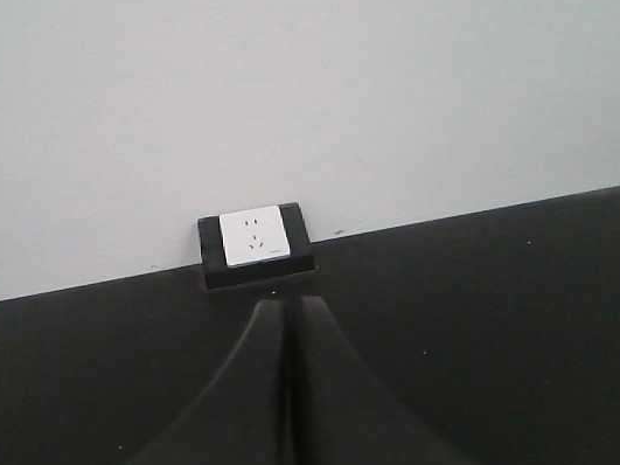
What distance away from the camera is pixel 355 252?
800mm

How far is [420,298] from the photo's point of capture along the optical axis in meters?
0.671

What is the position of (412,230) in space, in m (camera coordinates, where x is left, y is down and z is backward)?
(-0.150, -0.003, -0.847)

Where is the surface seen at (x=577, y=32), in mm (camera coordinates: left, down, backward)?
(-378, -284, -814)

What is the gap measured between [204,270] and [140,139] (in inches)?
7.49

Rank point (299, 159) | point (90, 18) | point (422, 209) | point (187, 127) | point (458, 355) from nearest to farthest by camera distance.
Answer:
point (458, 355) → point (90, 18) → point (187, 127) → point (299, 159) → point (422, 209)

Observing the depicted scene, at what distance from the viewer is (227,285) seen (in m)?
0.747

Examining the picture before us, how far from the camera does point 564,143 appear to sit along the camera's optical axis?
881 millimetres

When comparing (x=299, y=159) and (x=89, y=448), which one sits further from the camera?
(x=299, y=159)

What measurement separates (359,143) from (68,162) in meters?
0.391

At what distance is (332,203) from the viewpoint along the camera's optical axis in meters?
0.837

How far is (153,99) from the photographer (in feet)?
2.362

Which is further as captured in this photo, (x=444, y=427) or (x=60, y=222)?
(x=60, y=222)

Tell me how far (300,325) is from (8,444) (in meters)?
0.503

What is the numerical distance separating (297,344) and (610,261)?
2.301 feet

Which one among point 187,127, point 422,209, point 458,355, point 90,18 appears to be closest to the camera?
point 458,355

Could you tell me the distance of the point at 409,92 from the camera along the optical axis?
0.795 metres

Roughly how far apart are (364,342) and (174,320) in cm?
22.9

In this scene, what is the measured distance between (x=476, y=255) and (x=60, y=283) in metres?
0.560

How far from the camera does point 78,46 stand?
26.51 inches

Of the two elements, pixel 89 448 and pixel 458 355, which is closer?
pixel 89 448

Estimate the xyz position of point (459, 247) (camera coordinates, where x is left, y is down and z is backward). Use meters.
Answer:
(-0.200, 0.019, -0.781)

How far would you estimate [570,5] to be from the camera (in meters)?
0.796
